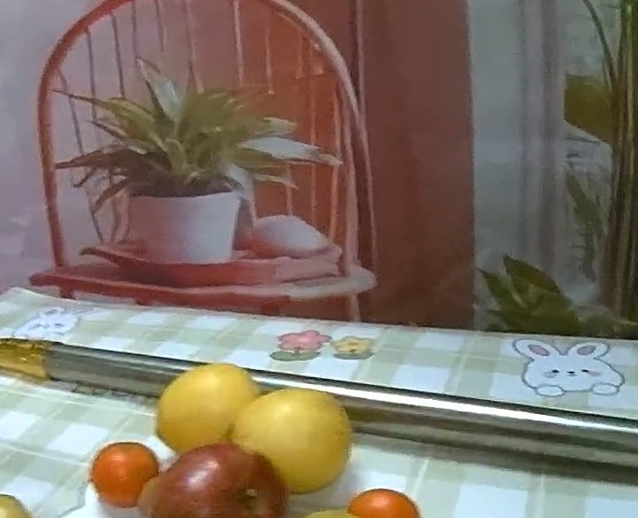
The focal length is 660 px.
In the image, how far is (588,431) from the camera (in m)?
0.319

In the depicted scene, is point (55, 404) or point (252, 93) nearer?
point (55, 404)

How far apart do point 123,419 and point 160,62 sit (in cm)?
43.7

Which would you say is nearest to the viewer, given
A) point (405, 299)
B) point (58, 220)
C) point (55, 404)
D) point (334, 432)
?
point (334, 432)

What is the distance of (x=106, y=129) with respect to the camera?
751 mm

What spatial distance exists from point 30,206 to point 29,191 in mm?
21

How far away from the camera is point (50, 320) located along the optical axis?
1.988 ft

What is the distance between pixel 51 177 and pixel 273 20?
0.348 meters

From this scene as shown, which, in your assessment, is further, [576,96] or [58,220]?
[58,220]

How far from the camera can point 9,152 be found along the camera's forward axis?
79.3 centimetres

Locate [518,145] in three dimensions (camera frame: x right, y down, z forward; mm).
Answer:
(197, -118, 637)

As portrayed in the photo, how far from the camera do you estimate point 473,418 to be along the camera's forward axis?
344 millimetres

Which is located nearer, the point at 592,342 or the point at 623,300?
the point at 592,342

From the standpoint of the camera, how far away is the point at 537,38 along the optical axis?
59.5 cm

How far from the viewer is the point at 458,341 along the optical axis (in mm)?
489

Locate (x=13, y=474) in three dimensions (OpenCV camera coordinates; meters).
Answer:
(-0.194, 0.128, 0.368)

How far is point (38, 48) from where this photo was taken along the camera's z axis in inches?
28.82

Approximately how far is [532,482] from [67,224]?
0.679 m

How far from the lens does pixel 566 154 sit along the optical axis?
624mm

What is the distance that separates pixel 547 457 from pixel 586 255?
366mm

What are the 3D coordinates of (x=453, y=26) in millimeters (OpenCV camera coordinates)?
(128, -232, 614)

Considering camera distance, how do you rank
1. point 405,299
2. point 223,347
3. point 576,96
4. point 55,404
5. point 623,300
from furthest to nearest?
point 405,299, point 623,300, point 576,96, point 223,347, point 55,404

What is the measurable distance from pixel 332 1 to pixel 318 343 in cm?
35.3
